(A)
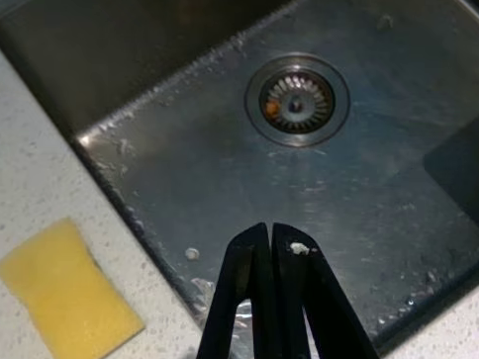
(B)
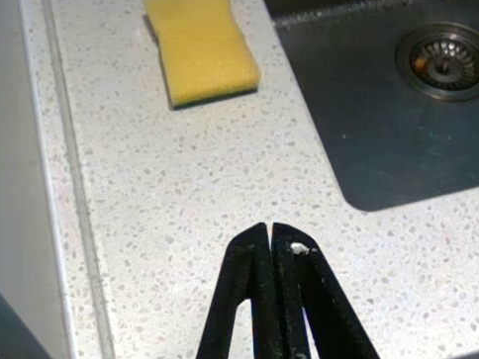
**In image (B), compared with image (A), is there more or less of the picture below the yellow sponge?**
More

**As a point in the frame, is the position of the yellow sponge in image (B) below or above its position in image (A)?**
Above

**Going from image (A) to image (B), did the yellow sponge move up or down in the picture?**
Up

